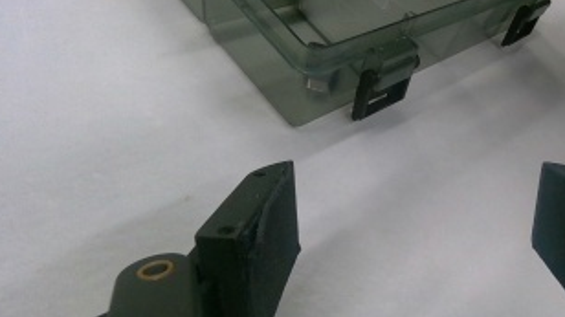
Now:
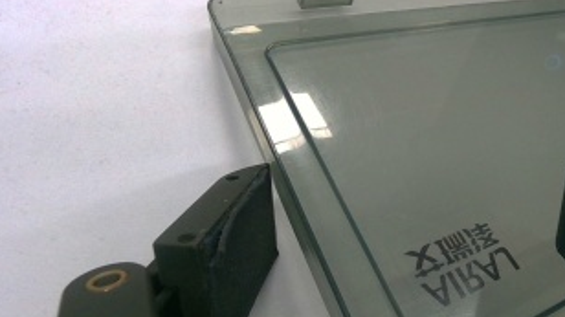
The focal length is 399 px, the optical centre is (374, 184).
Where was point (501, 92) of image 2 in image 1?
out of view
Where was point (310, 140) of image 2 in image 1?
out of view
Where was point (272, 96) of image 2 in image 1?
out of view
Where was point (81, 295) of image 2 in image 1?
on the gripper
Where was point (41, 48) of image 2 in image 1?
out of view
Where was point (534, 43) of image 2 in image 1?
out of view
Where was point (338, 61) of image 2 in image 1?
out of view
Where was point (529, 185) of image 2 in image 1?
out of view
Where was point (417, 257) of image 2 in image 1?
out of view
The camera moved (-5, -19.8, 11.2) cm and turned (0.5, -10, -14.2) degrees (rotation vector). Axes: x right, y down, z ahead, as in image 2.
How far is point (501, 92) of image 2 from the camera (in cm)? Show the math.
Match in image 1: out of view, so can't triangulate
Estimated depth ≈ 15.6 cm
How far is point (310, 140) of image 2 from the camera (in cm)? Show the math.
Match in image 1: out of view, so can't triangulate
Estimated depth ≈ 10.9 cm
